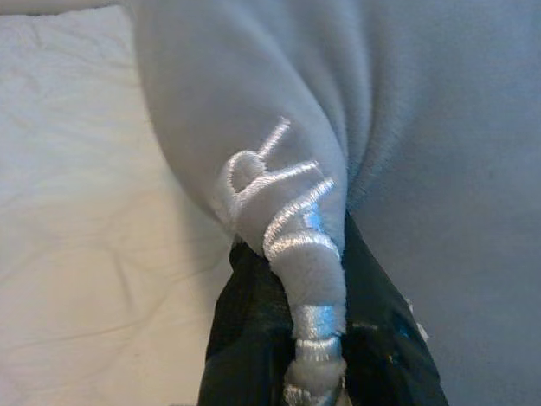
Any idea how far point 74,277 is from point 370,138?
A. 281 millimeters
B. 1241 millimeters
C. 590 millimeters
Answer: A.
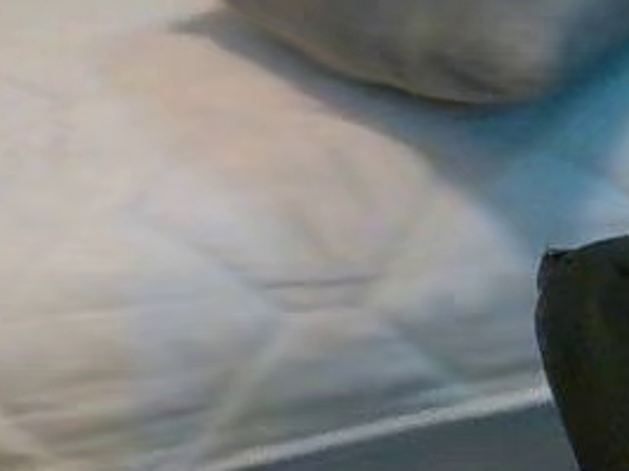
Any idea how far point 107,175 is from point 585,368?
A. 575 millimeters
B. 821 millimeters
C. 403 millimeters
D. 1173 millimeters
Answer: C.
